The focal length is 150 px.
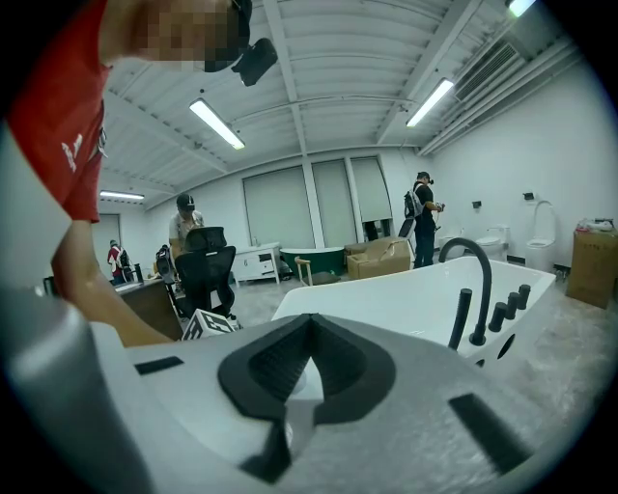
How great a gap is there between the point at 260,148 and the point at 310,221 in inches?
79.22

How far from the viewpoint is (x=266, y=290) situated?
8.434 ft

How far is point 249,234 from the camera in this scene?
3.45 m

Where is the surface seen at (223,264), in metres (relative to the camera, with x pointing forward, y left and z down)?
(1.141, 0.741, 0.181)

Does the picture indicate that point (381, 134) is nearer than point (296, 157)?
Yes

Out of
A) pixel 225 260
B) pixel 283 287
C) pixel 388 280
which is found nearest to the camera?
pixel 388 280

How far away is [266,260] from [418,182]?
3.12 metres

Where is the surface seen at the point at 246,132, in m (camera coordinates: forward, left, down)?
(2.159, 1.151, -2.031)

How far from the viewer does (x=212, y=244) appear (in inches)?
39.43

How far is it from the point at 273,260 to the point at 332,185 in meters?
2.17

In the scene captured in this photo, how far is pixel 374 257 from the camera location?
1.94 metres

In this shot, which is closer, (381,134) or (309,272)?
(309,272)

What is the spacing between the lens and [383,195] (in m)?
3.11

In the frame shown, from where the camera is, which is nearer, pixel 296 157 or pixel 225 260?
pixel 225 260

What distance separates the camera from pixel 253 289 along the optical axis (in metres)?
2.67

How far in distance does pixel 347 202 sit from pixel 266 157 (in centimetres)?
213.5

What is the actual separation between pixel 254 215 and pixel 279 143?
5.812 feet

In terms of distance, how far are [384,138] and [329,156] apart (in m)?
1.38

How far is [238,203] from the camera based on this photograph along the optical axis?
3326mm

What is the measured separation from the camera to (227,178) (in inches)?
129.49

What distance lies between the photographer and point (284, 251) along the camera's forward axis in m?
2.84

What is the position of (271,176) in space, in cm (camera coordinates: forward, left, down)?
(332.5, 93.1, -166.1)

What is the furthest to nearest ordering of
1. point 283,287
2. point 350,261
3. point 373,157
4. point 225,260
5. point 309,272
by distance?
point 373,157 → point 283,287 → point 350,261 → point 309,272 → point 225,260
